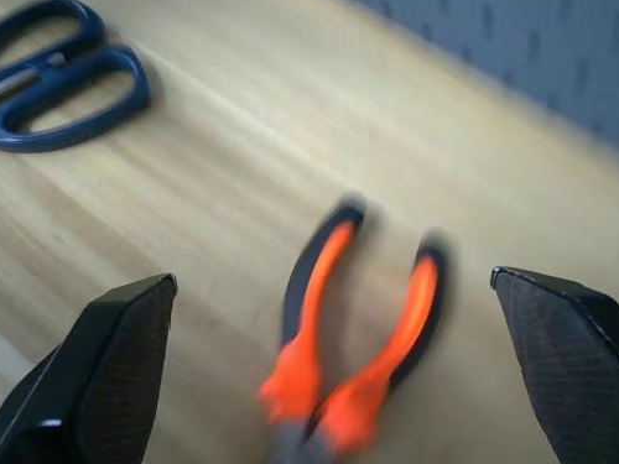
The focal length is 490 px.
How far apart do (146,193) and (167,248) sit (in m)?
0.028

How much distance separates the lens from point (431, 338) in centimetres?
19.5

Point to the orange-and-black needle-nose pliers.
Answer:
(353, 408)

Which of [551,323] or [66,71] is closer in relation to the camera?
[551,323]

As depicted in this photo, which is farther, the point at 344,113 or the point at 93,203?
the point at 344,113

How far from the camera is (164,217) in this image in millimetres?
207

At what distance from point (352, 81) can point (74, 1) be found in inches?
5.53

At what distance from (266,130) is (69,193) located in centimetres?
9.3

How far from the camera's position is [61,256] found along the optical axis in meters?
0.193

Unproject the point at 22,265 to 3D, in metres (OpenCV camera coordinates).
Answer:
(-0.116, 0.013, 0.189)

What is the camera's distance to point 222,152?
22.4cm

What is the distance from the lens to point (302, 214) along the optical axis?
0.707 ft

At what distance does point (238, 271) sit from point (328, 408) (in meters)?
0.066

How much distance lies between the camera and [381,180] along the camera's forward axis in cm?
22.9

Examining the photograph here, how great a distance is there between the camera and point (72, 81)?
22.0 centimetres

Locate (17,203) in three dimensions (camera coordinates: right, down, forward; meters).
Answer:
(-0.124, -0.012, 0.201)

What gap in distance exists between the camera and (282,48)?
9.98 inches
